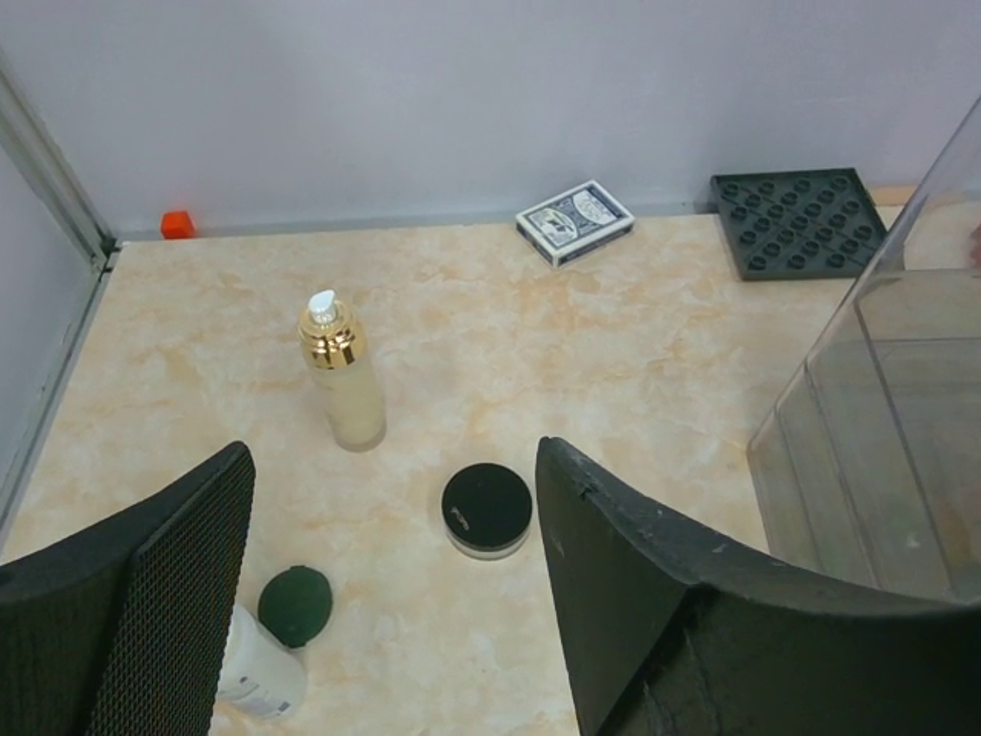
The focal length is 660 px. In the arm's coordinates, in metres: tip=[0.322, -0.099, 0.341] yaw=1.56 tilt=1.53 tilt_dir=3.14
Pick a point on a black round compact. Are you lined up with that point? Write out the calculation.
Black round compact: at (485, 497)
Going straight down, the gripper lands at: (445, 722)
Error right in the image ≈ 0.034 m
Error up in the image ≈ 0.134 m
Image right, in the arm's axes = (cos(yaw), sin(yaw)) = (cos(1.56), sin(1.56)) = (0.011, 1.000)
Image up, in the arm's axes = (-sin(yaw), cos(yaw)) = (-1.000, 0.011)
Move = error right × image right + error up × image up = 0.034 × (0.011, 1.000) + 0.134 × (-1.000, 0.011) = (-0.134, 0.035) m
Goal = tip + move = (0.322, -0.099) + (-0.134, 0.035) = (0.188, -0.064) m
Length of the move = √((-0.134)² + 0.035²) = 0.138 m
Lined up (within 0.02 m)? 0.138 ≥ 0.02, so no
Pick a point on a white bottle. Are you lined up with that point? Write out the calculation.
White bottle: at (262, 675)
Going straight down, the gripper lands at: (445, 722)
Error right in the image ≈ -0.093 m
Error up in the image ≈ 0.009 m
Image right, in the arm's axes = (cos(yaw), sin(yaw)) = (cos(1.56), sin(1.56)) = (0.011, 1.000)
Image up, in the arm's axes = (-sin(yaw), cos(yaw)) = (-1.000, 0.011)
Move = error right × image right + error up × image up = -0.093 × (0.011, 1.000) + 0.009 × (-1.000, 0.011) = (-0.010, -0.093) m
Goal = tip + move = (0.322, -0.099) + (-0.010, -0.093) = (0.312, -0.192) m
Length of the move = √((-0.010)² + (-0.093)²) = 0.094 m
Lined up (within 0.02 m)? 0.094 ≥ 0.02, so no
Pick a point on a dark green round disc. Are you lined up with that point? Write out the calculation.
Dark green round disc: at (295, 604)
Going straight down, the gripper lands at: (445, 722)
Error right in the image ≈ -0.099 m
Error up in the image ≈ 0.072 m
Image right, in the arm's axes = (cos(yaw), sin(yaw)) = (cos(1.56), sin(1.56)) = (0.011, 1.000)
Image up, in the arm's axes = (-sin(yaw), cos(yaw)) = (-1.000, 0.011)
Move = error right × image right + error up × image up = -0.099 × (0.011, 1.000) + 0.072 × (-1.000, 0.011) = (-0.073, -0.098) m
Goal = tip + move = (0.322, -0.099) + (-0.073, -0.098) = (0.249, -0.197) m
Length of the move = √((-0.073)² + (-0.098)²) = 0.122 m
Lined up (within 0.02 m)? 0.122 ≥ 0.02, so no
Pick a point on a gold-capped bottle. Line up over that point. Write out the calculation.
Gold-capped bottle: at (336, 348)
Going straight down, the gripper lands at: (445, 722)
Error right in the image ≈ -0.056 m
Error up in the image ≈ 0.192 m
Image right, in the arm's axes = (cos(yaw), sin(yaw)) = (cos(1.56), sin(1.56)) = (0.011, 1.000)
Image up, in the arm's axes = (-sin(yaw), cos(yaw)) = (-1.000, 0.011)
Move = error right × image right + error up × image up = -0.056 × (0.011, 1.000) + 0.192 × (-1.000, 0.011) = (-0.193, -0.054) m
Goal = tip + move = (0.322, -0.099) + (-0.193, -0.054) = (0.129, -0.153) m
Length of the move = √((-0.193)² + (-0.054)²) = 0.200 m
Already lined up (within 0.02 m)? 0.200 ≥ 0.02, so no
